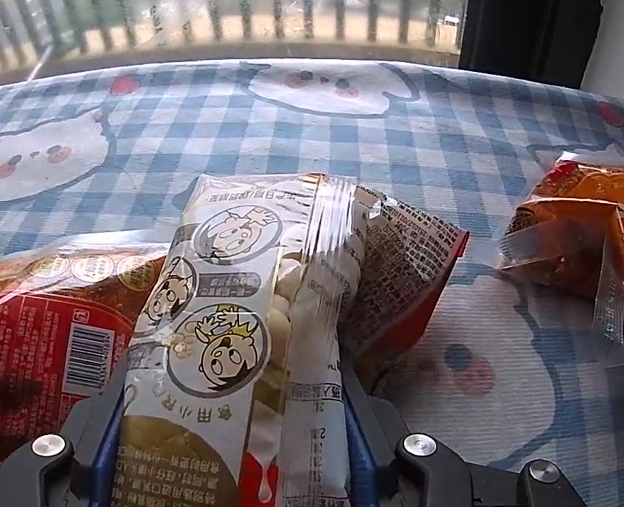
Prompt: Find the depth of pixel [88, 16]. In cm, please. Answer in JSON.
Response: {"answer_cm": 43.4}

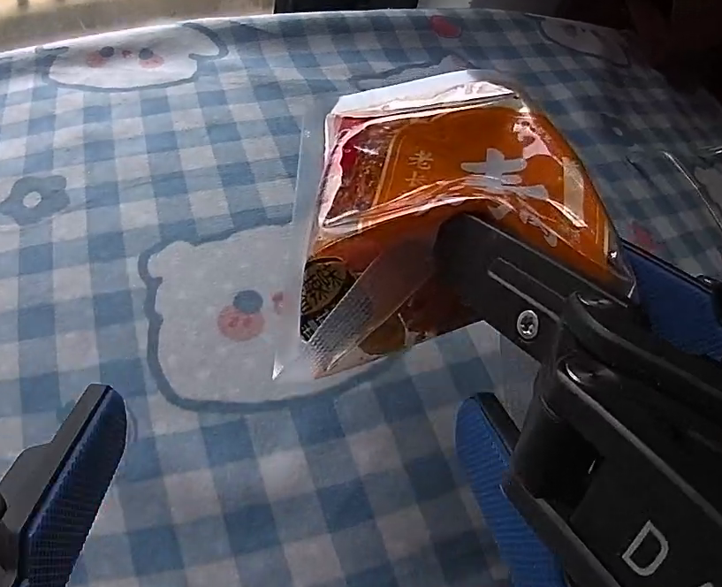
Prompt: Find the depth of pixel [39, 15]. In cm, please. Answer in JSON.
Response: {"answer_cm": 41.6}

